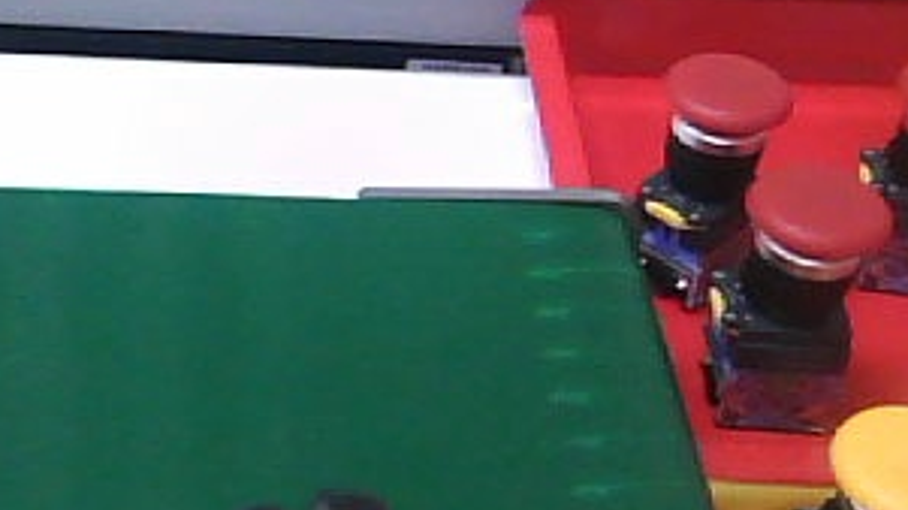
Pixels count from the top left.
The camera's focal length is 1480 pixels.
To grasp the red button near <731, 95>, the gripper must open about 4 cm.
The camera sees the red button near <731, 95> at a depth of 45 cm.
